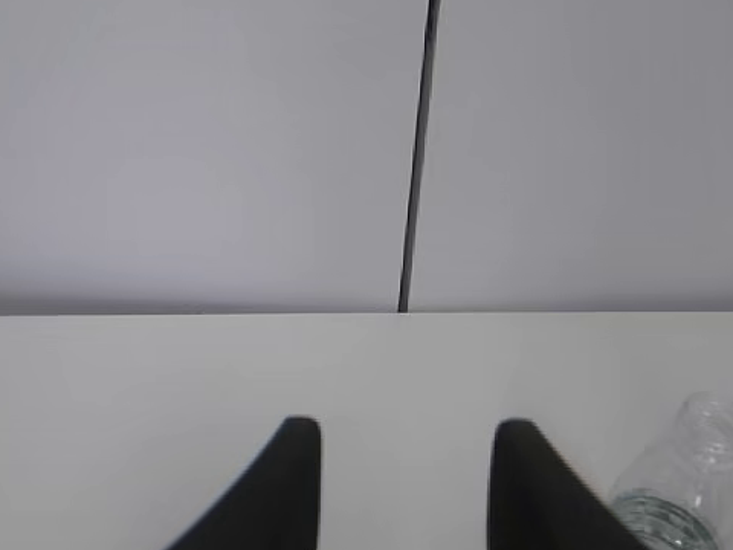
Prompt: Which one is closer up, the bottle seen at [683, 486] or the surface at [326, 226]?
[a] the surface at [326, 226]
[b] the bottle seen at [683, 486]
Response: [b]

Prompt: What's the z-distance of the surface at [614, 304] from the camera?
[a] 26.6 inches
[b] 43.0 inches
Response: [a]

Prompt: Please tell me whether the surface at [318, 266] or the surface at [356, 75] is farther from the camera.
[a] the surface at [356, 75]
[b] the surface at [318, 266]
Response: [b]

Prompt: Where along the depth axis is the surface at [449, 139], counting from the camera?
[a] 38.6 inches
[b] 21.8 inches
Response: [b]

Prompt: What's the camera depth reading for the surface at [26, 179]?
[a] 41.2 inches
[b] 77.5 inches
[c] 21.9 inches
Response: [c]

